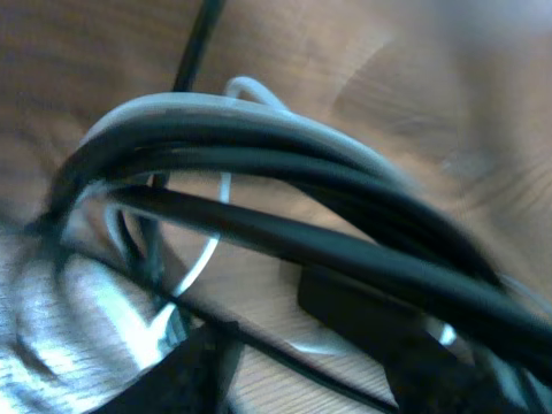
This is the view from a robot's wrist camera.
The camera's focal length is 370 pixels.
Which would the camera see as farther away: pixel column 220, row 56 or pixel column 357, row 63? Pixel column 357, row 63
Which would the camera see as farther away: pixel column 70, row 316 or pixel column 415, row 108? Pixel column 415, row 108
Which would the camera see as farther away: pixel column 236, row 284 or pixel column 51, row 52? Pixel column 236, row 284
